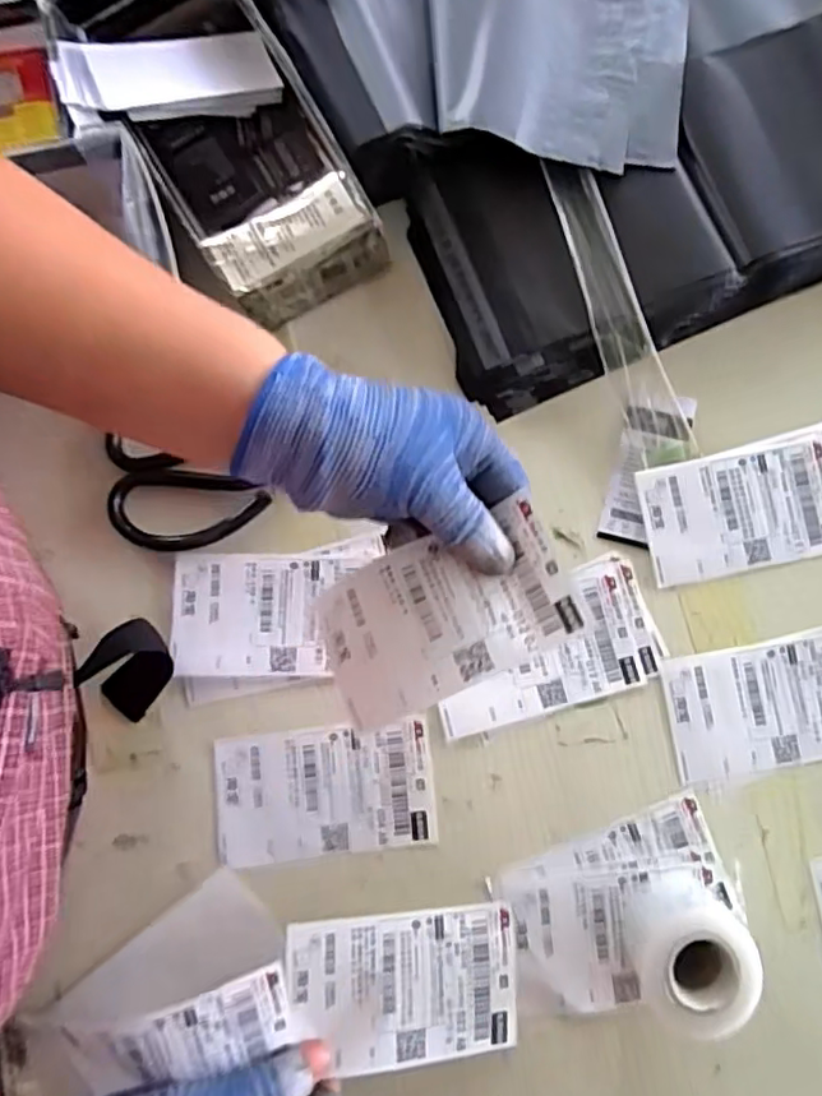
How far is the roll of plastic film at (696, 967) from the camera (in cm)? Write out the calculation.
Opposite edges: (687, 872), (687, 1035)
Actual size ≈ 9.2 cm
Size in the image = 1035 − 872 = 163 px
Focal length ≈ 730 px
Distance from the camera = focal length × actual size ÷ size in the image = 730 × 9.2 ÷ 163 = 41.2 cm
